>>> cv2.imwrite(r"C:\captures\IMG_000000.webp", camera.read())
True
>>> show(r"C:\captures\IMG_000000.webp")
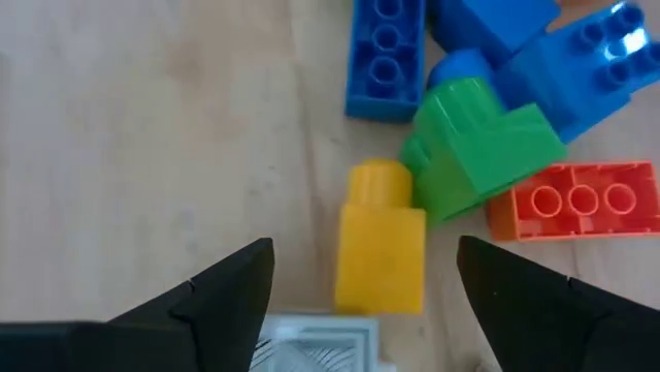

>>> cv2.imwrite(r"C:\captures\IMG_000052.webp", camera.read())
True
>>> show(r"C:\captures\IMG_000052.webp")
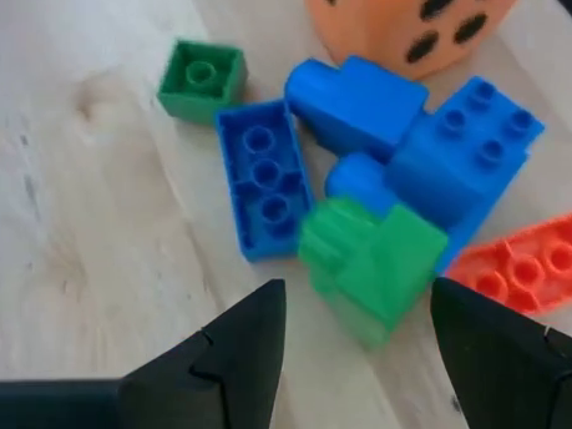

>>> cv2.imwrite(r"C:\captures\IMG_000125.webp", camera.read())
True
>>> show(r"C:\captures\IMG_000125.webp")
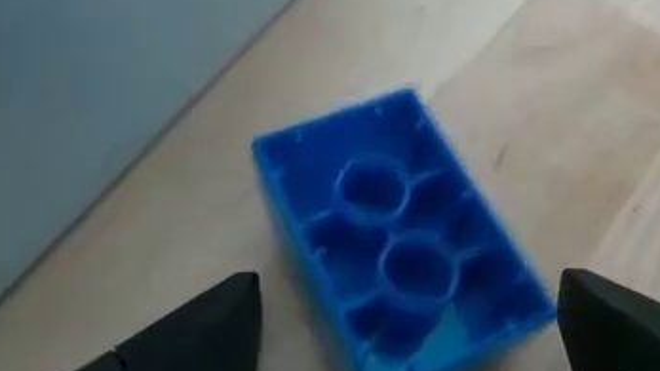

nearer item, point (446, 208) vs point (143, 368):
Point (143, 368).
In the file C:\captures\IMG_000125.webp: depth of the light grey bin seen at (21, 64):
8 cm.
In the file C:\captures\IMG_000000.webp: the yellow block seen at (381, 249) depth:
12 cm.
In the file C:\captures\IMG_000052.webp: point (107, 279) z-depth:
18 cm.
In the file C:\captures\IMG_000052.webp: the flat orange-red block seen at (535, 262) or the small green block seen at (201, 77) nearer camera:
The flat orange-red block.
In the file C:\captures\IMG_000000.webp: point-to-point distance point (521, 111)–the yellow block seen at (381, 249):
6 cm.
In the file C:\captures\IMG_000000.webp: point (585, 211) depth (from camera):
14 cm.
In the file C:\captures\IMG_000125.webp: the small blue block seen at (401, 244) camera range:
10 cm.
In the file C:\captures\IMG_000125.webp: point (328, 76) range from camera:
14 cm.
